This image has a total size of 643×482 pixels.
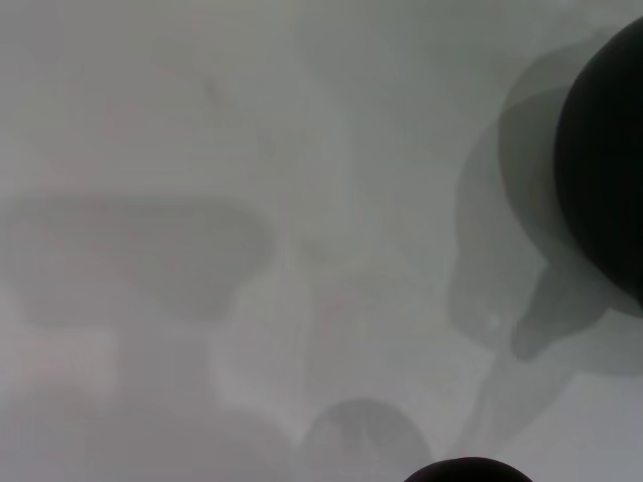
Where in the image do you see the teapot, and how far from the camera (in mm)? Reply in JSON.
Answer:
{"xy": [603, 171], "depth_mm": 216}

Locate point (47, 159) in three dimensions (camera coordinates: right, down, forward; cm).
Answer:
(-10.2, -3.2, 23.7)

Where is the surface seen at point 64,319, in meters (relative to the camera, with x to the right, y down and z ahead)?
(-0.089, 0.027, 0.220)

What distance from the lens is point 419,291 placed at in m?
0.244

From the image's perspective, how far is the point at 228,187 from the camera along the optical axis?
244 millimetres

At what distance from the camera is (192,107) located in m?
0.252

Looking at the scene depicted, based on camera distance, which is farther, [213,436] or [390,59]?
[390,59]

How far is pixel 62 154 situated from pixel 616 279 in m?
0.217

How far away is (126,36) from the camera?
10.10 inches

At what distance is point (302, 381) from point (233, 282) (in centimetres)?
4.5

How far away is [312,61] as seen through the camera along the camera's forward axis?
267 mm

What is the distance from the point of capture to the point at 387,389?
23.1 centimetres

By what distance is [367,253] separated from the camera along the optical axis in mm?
245

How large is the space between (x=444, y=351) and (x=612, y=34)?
17.8 centimetres

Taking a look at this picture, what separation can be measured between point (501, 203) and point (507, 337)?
0.057 m

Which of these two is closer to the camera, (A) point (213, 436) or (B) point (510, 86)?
(A) point (213, 436)

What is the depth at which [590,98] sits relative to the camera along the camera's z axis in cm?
22.2
